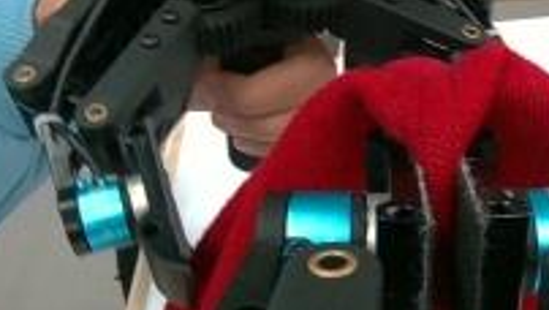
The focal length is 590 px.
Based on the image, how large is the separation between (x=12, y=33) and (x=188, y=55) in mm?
136

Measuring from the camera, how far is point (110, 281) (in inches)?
51.63

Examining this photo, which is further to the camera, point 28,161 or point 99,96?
point 28,161

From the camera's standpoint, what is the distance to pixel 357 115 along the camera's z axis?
10.3 centimetres

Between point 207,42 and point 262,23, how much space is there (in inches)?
0.82

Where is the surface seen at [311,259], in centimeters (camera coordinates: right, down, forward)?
(0.5, 1.2, 7.1)

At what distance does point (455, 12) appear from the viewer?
17.4cm

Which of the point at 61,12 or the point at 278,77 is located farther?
the point at 278,77

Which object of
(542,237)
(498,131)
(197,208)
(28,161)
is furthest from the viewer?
(197,208)

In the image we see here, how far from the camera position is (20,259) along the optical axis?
55.11 inches

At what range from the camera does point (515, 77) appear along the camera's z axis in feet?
0.317

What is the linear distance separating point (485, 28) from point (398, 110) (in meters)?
0.094

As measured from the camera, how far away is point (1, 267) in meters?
1.391

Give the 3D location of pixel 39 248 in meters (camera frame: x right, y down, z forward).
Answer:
(-0.518, 0.210, 1.414)

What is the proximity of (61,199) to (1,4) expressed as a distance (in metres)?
0.172

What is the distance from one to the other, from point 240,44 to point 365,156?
8.6 cm

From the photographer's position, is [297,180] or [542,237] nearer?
[542,237]

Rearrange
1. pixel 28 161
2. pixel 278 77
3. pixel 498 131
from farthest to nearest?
pixel 28 161 > pixel 278 77 > pixel 498 131

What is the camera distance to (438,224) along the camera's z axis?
90mm

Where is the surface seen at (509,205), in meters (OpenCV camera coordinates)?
(0.033, 0.007, 0.078)

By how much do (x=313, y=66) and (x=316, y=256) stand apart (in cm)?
14.2

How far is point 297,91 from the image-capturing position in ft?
0.679

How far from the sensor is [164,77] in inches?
6.31
